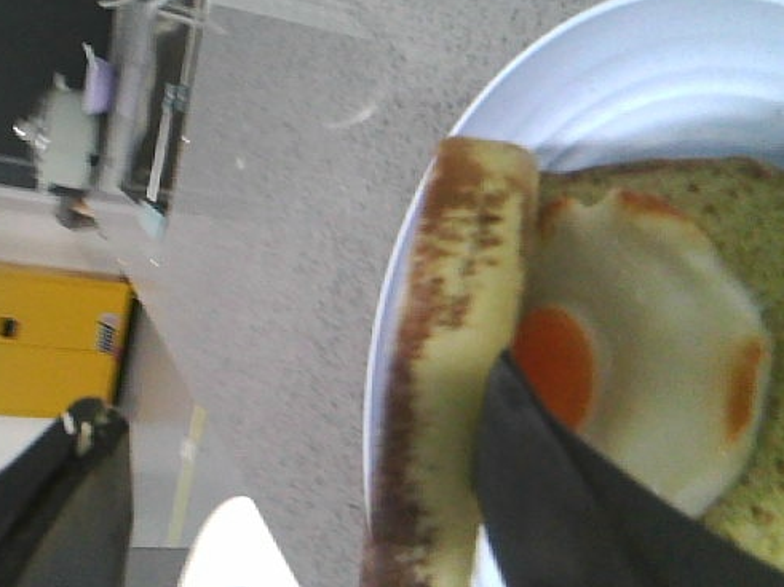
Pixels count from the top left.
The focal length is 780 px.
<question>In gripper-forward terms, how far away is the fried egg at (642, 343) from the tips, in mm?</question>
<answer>It's 60 mm.</answer>
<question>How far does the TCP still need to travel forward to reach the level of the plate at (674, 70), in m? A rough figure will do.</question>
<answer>That'd be 0.11 m.</answer>
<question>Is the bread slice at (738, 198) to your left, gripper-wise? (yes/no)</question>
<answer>no</answer>
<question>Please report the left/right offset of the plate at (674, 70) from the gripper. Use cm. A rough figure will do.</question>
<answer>10 cm right, roughly.</answer>
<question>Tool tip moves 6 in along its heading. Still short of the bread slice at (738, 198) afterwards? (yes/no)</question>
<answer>no</answer>
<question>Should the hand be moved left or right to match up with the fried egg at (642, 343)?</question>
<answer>Right, I think.</answer>
